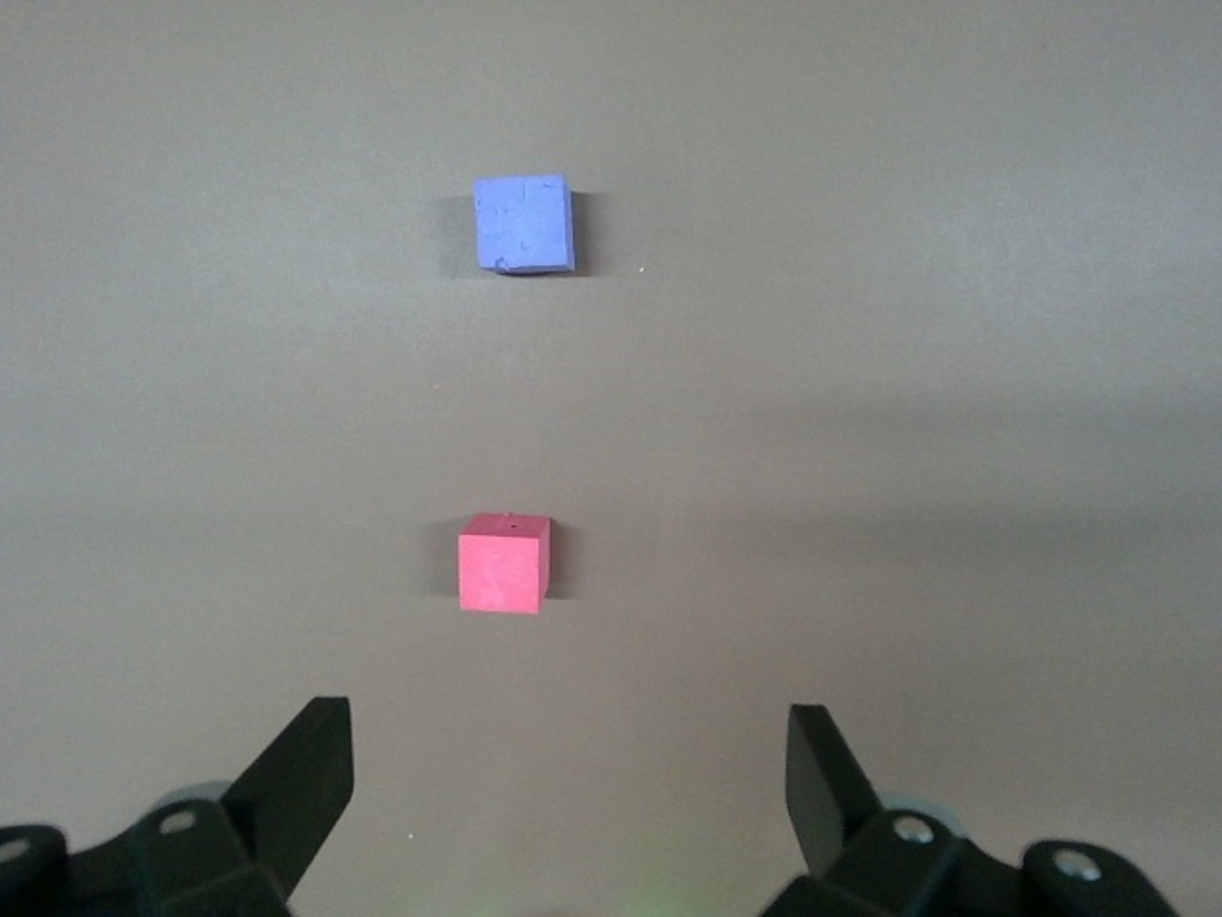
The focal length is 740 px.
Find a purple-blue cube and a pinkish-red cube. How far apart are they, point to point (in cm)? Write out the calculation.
Purple-blue cube: at (524, 211), depth ~ 49.8 cm
Pinkish-red cube: at (503, 545), depth ~ 54.5 cm
Difference in the image plane ~ 23.1 cm
Depth difference = 54.5 - 49.8 = 4.7 cm
Distance = sqrt(difference in the image plane**2 + depth difference**2) = sqrt(23.1**2 + 4.7**2) = 23.6 cm
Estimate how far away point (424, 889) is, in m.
0.675
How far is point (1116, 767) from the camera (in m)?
0.625
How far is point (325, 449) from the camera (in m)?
0.597
